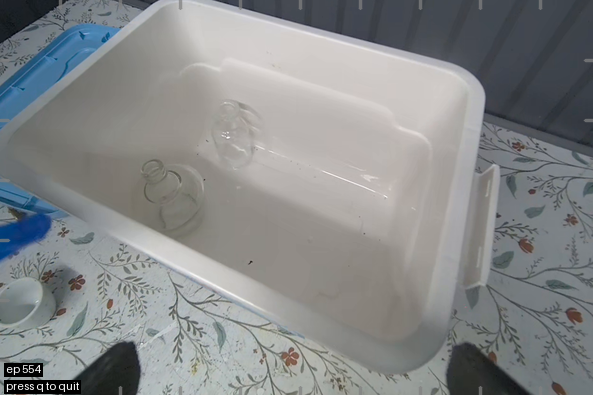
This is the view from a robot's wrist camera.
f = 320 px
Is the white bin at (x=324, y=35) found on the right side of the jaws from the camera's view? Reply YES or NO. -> YES
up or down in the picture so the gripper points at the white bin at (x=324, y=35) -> Up
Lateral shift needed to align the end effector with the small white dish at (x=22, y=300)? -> Left 10.8 inches
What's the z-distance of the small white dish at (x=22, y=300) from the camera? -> 12.8 inches
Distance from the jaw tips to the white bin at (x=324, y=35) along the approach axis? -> 10.2 inches
